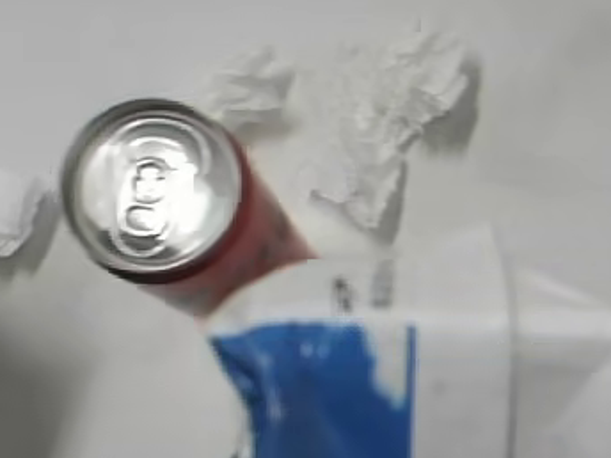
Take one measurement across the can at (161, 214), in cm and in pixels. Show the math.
Physical size ≈ 5.2 cm
Opposite edges: (94, 260), (246, 158)
Apparent size = √((246 − 94)² + (260 − 158)²) = 183 px
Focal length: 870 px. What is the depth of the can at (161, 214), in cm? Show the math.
Depth = focal length × physical size ÷ apparent size = 870 × 5.2 ÷ 183 = 24.7 cm
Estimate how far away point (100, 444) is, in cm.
37.9
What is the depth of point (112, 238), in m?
0.252
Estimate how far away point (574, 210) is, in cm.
39.0
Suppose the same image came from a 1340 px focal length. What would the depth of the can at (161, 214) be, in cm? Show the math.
Depth = focal length × physical size ÷ apparent size = 1340 × 5.2 ÷ 183 = 38.1 cm
